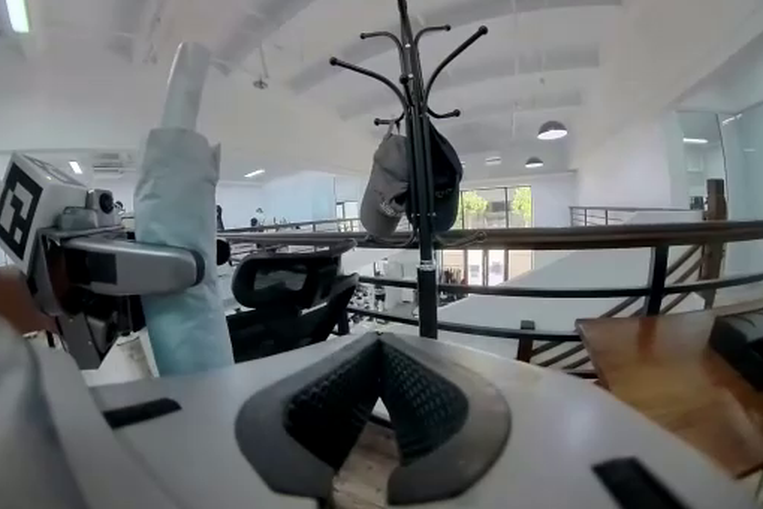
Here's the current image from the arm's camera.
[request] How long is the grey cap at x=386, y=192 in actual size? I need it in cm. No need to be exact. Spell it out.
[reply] twenty-seven centimetres
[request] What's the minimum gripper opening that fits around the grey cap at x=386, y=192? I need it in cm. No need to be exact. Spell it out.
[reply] ten centimetres
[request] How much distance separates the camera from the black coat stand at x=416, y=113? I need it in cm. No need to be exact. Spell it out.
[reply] fifty-one centimetres
